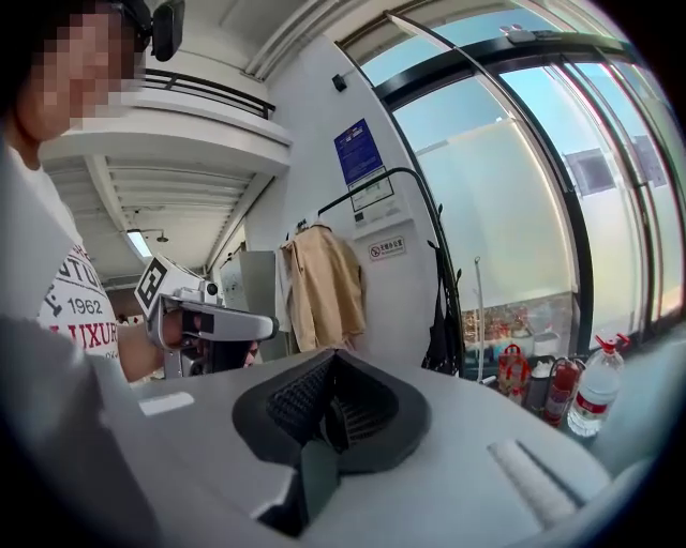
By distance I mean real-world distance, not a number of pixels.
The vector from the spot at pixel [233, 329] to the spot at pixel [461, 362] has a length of 86 cm.
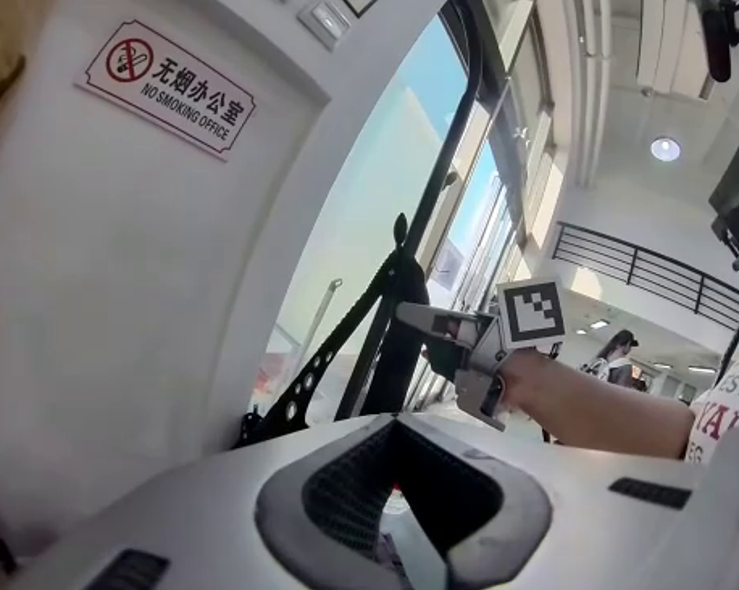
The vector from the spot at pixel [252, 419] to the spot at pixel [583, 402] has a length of 60 cm.
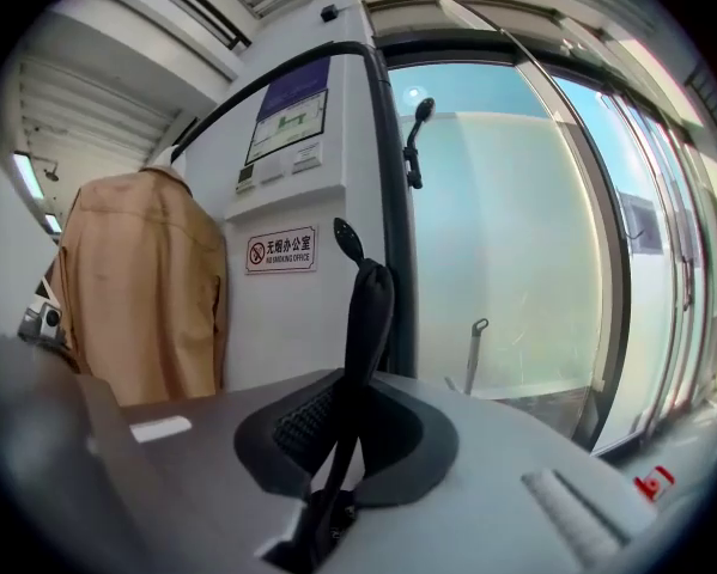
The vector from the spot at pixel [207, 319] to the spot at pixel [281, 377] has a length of 30 cm.
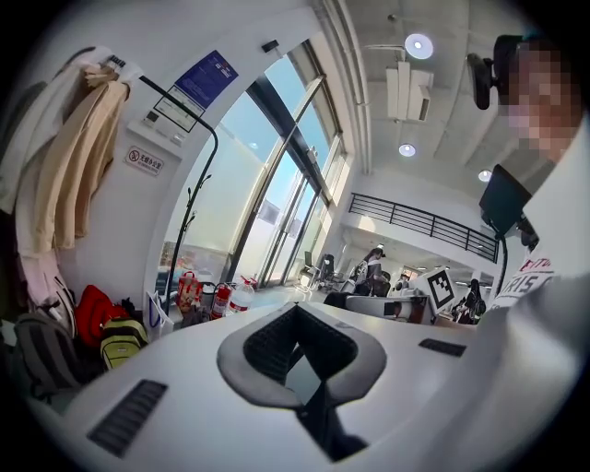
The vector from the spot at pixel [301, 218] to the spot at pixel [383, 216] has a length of 329 cm.
